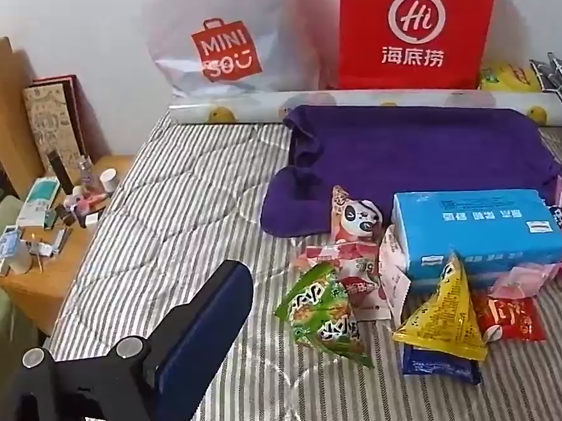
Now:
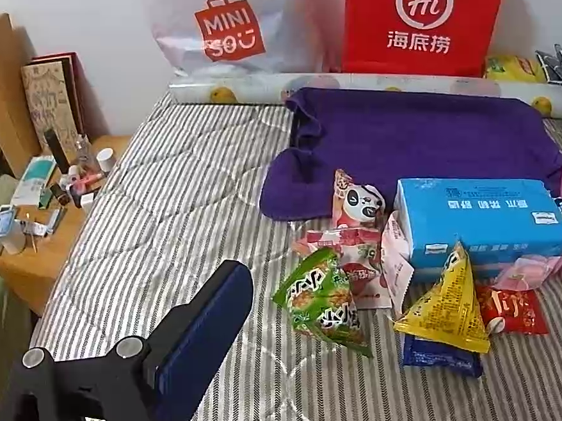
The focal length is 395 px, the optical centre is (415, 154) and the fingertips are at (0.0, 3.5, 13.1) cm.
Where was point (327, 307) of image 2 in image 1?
[327, 319]
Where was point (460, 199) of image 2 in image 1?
[455, 211]
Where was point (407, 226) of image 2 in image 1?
[403, 239]
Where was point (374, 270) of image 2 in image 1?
[372, 283]
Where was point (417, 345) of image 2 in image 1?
[415, 354]
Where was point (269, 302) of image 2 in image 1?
[272, 317]
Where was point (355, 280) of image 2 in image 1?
[354, 293]
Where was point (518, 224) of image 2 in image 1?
[513, 234]
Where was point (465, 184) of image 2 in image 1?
[460, 196]
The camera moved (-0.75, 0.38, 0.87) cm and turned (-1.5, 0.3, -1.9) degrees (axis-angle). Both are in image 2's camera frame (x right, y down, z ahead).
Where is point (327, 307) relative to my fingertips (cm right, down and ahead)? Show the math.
In image 1: (327, 319)
Lens distortion: too large to triangulate
Depth ~ 26.4 cm
Right of the camera ~ -6.3 cm
Down from the camera ~ 11.0 cm
Offset = (right, down, depth) - fingertips = (-6.3, 11.0, 26.4) - (0.0, 3.5, 13.1) = (-6.3, 7.5, 13.3) cm
Between the fingers? no
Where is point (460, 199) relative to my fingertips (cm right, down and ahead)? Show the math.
In image 1: (455, 211)
Lens distortion: small
Without the rotation = (455, 211) rotated by (1.5, -0.3, 1.9) degrees = (451, 202)
Parallax in x = 451 - 460 = -9 px, too small to triangulate
Depth ~ 35.5 cm
Right of the camera = (x - centre x) * depth / focal length = (460 - 415) * 35.5 / 395 = 4.0 cm
Down from the camera = (y - centre y) * depth / focal length = (199 - 154) * 35.5 / 395 = 4.0 cm
Offset = (right, down, depth) - fingertips = (4.0, 4.0, 35.5) - (0.0, 3.5, 13.1) = (4.0, 0.5, 22.4) cm
Between the fingers? no
